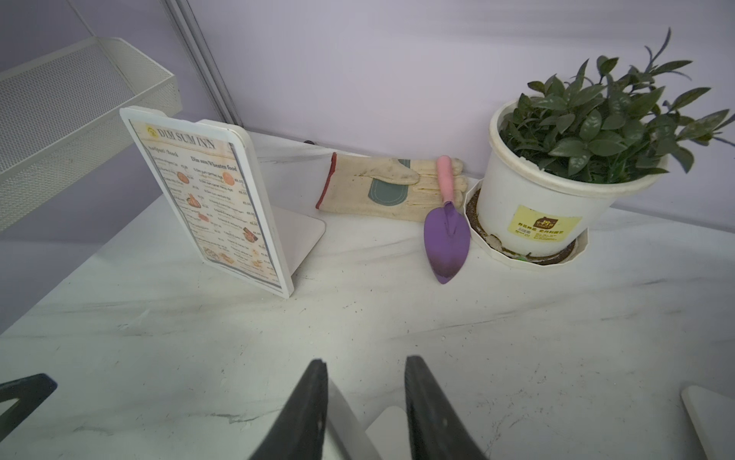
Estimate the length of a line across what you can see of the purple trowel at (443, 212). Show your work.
True span ~ 19.4 cm
Edge pixels: (436, 161), (453, 278)
Apparent span = sqrt((453 - 436)**2 + (278 - 161)**2) = 118 px
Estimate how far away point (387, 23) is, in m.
0.381
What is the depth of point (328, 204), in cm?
44.4
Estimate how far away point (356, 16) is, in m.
0.392
